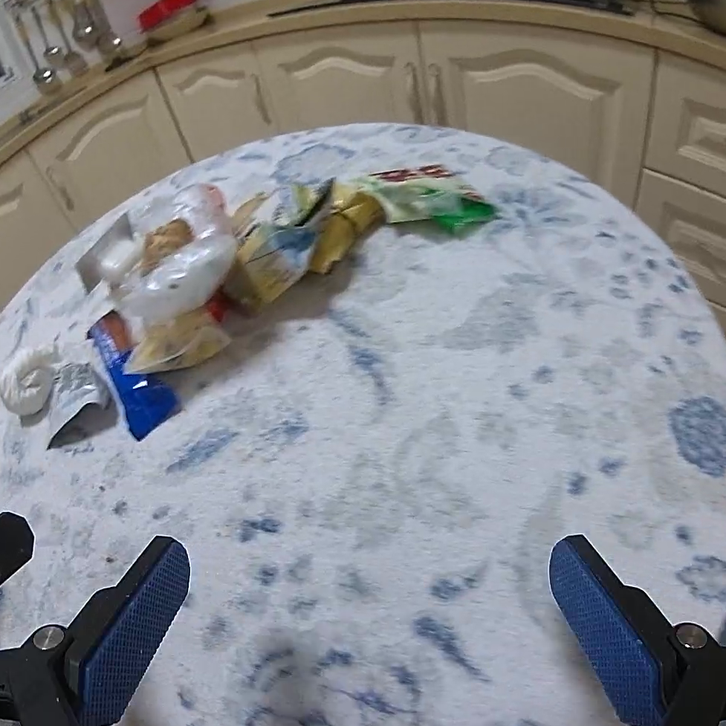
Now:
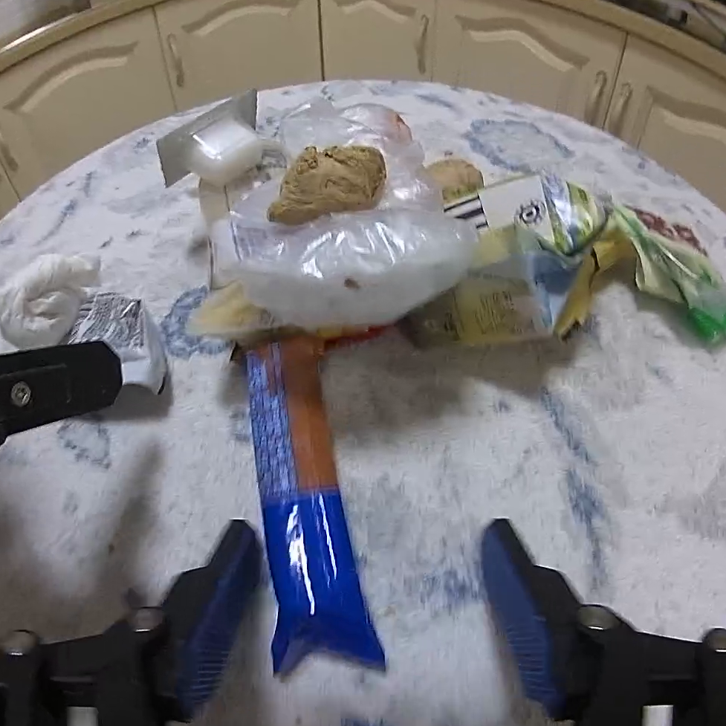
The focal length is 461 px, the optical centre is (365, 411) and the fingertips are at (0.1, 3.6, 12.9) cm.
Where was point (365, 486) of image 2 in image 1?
[230, 398]
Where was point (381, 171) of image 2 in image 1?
[187, 228]
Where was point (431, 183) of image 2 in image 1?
[222, 222]
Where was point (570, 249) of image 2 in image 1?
[299, 221]
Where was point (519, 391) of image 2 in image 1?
[312, 317]
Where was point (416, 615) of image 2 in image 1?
[270, 451]
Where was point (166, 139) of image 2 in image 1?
[78, 264]
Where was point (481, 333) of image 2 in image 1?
[269, 290]
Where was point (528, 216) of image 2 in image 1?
[277, 215]
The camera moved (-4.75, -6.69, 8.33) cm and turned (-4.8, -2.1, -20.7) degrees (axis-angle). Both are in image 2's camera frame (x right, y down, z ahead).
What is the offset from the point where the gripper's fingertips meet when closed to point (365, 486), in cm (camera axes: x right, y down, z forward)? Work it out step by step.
Match in image 1: (230, 398)
Lens distortion: small
Without the rotation = (230, 398) rotated by (4.8, 2.1, 20.7) degrees = (267, 316)
Parallax in y = 316 - 486 = -170 px
Pixels from centre = 316 - 411 = -95 px
Depth = (focal length × move down - pixels from centre × move ahead) / parallax = (461 × (-6.69) - (-95) × 8.33) / (-170) = (-3084.09 - (-791.35)) / (-170) = -2292.74 / (-170) = 13.5 cm
Right of the camera = (x - centre x) × depth / focal length = (365 - 365) × 13.5 / 461 = 0.0 cm
Down from the camera = (y - centre y) × depth / focal length = (486 - 411) × 13.5 / 461 = 2.2 cm
From the fingertips = (right, down, depth) - fingertips = (0.0, 2.2, 13.5) - (0.1, 3.6, 12.9) = (-0.1, -1.4, 0.6) cm
Would the fingertips close on that exact spot? maybe
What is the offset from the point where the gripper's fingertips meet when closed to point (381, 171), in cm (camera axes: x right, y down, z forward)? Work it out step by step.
Match in image 1: (187, 228)
Lens distortion: too large to triangulate
Depth ≈ 12.8 cm
Right of the camera ≈ 0.5 cm
Down from the camera ≈ -7.4 cm
From the fingertips = (right, down, depth) - fingertips = (0.5, -7.4, 12.8) - (0.1, 3.6, 12.9) = (0.4, -11.0, -0.1) cm
Would the fingertips close on that exact spot? no
